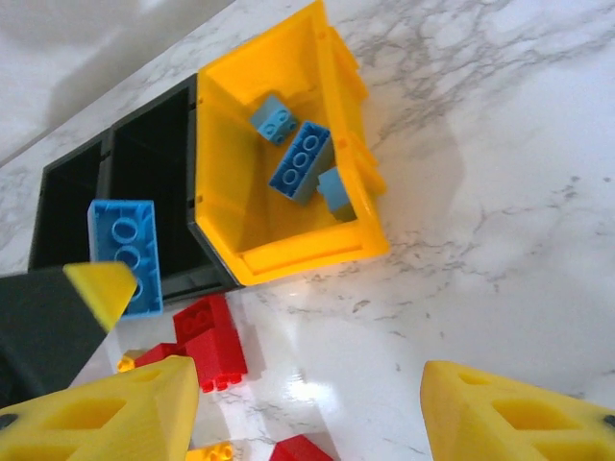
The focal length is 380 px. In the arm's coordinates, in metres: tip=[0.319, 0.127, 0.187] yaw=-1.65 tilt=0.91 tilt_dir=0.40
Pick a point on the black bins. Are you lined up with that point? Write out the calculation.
Black bins: at (144, 135)
Going straight down, the gripper lands at: (455, 373)
Error right in the image ≈ -0.258 m
Error up in the image ≈ 0.224 m
Image right, in the arm's axes = (cos(yaw), sin(yaw)) = (cos(-1.65), sin(-1.65)) = (-0.079, -0.997)
Image up, in the arm's axes = (-sin(yaw), cos(yaw)) = (0.997, -0.079)
Move = error right × image right + error up × image up = -0.258 × (-0.079, -0.997) + 0.224 × (0.997, -0.079) = (0.244, 0.240) m
Target = tip + move = (0.319, 0.127) + (0.244, 0.240) = (0.563, 0.367) m
Distance to move = √(0.244² + 0.240²) = 0.342 m
Lined up (within 0.02 m)? 0.342 ≥ 0.02, so no
